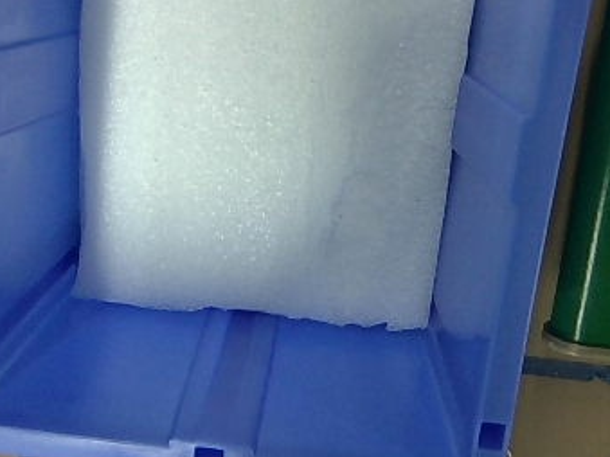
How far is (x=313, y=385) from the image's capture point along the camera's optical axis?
0.35 meters

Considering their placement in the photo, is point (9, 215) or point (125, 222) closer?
point (9, 215)

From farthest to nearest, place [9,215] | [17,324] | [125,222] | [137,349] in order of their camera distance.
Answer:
[125,222]
[137,349]
[17,324]
[9,215]

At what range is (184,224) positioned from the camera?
0.38m

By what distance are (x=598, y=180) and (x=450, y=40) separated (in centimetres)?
8.5

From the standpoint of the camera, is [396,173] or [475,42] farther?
[396,173]

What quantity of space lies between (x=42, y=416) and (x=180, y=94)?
14.8 centimetres

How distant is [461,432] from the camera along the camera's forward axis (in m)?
0.31

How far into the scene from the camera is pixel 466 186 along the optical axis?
1.108ft

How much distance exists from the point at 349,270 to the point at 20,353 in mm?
148

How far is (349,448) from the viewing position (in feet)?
1.00

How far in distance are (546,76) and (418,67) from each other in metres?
0.11

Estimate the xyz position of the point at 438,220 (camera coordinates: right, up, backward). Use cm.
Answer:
(6.0, 0.4, -38.0)

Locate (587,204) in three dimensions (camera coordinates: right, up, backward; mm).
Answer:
(113, 10, -338)

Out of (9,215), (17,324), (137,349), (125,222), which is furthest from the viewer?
(125,222)

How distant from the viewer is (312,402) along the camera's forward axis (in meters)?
0.33

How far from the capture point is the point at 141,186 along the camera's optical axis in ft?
1.24

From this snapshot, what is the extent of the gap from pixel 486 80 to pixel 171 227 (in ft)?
0.51

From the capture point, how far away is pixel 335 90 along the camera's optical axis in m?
0.36

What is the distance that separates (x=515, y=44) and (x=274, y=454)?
0.17 meters

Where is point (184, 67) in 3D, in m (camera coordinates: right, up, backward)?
(-0.053, 0.071, -0.362)

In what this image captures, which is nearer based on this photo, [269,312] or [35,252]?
[35,252]

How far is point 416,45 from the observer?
358 millimetres
